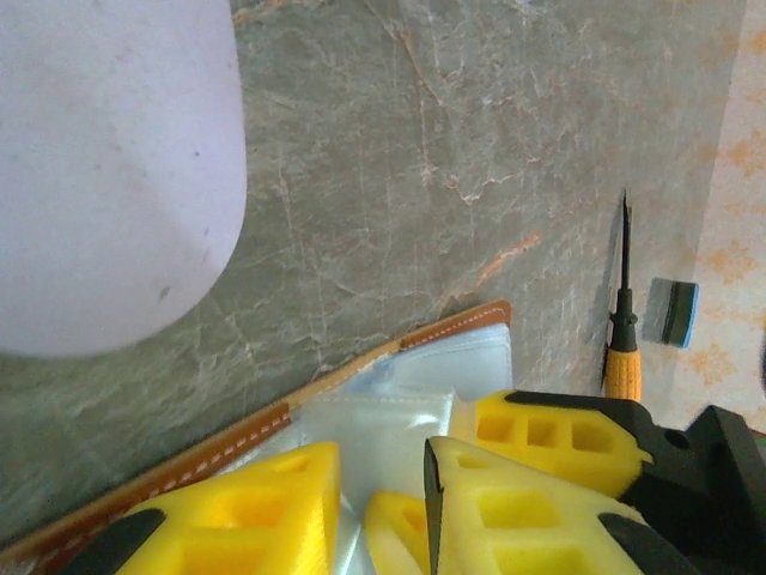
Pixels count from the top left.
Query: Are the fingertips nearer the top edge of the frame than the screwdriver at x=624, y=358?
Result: no
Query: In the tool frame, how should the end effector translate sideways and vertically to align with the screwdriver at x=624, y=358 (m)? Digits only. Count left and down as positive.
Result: (-0.160, 0.106)
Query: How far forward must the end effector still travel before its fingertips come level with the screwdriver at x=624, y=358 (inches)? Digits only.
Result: 7.6
